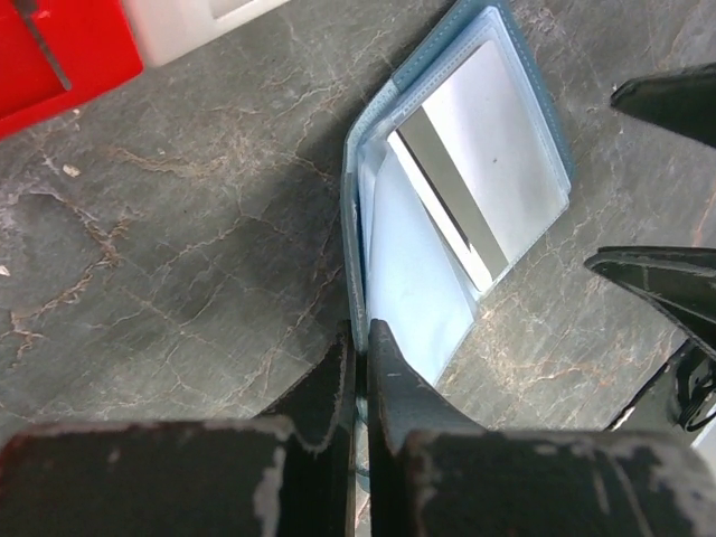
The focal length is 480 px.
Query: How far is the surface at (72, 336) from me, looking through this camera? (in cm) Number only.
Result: 14.0
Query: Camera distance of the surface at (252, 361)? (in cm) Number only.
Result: 17.2
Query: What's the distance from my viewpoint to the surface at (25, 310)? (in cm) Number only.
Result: 13.2
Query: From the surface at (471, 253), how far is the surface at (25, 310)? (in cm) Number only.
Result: 15.4
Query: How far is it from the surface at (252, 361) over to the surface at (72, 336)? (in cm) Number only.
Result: 5.7
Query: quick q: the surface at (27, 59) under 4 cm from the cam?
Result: no
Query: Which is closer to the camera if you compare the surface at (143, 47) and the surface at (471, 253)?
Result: surface at (143, 47)
